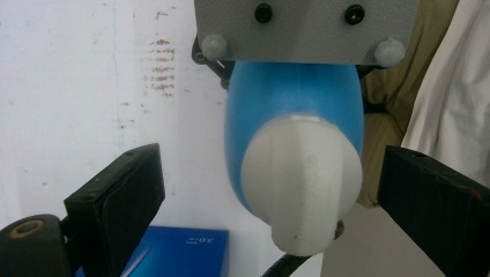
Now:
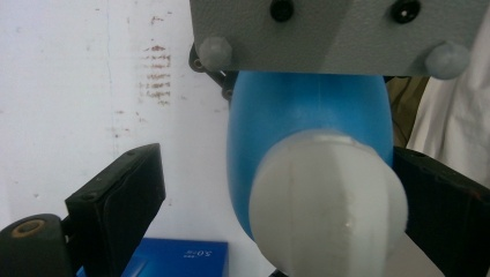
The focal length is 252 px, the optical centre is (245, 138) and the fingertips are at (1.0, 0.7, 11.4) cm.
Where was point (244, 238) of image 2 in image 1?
[244, 226]
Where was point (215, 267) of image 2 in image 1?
[216, 253]
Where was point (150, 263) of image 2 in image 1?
[154, 249]
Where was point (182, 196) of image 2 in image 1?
[184, 186]
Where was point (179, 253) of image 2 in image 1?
[182, 239]
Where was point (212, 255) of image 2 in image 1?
[213, 242]
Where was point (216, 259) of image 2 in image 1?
[217, 245]
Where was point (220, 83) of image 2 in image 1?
[219, 74]
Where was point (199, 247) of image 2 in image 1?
[201, 234]
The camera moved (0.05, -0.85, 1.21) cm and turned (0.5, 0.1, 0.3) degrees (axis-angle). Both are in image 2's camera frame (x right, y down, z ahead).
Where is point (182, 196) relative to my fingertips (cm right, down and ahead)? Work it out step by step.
In image 1: (184, 186)
Lens distortion: small
Corrected for the turn = (184, 186) rotated by (-0.5, -0.1, -0.3) degrees = (184, 189)
Shift in y = 189 - 196 = -7 px, too small to triangulate
Depth ≈ 33.8 cm
Right of the camera = (x - centre x) × depth / focal length = (182 - 245) × 33.8 / 252 = -8.4 cm
Down from the camera = (y - centre y) × depth / focal length = (196 - 138) × 33.8 / 252 = 7.8 cm
From the fingertips = (right, down, depth) - fingertips = (-8.4, 7.8, 33.8) - (1.0, 0.7, 11.4) = (-9.4, 7.1, 22.4) cm
If I closed now, would that point be between the fingertips? no
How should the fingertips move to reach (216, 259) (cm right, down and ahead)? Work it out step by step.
In image 1: (217, 245)
Lens distortion: small
Corrected for the turn = (217, 245) rotated by (-0.5, -0.1, -0.3) degrees = (217, 248)
Shift in y = 248 - 259 = -11 px
Pixels from centre = 248 - 138 = 110 px
Depth = (focal length × move down - pixels from centre × move ahead) / shift = (252 × (-0.85) - 110 × 1.21) / (-11) = (-214.2 - 133.1) / (-11) = -347.3 / (-11) = 31.6 cm
Right of the camera = (x - centre x) × depth / focal length = (216 - 245) × 31.6 / 252 = -3.6 cm
Down from the camera = (y - centre y) × depth / focal length = (259 - 138) × 31.6 / 252 = 15.2 cm
From the fingertips = (right, down, depth) - fingertips = (-3.6, 15.2, 31.6) - (1.0, 0.7, 11.4) = (-4.6, 14.5, 20.2) cm
If I closed now, would that point be between the fingertips? no
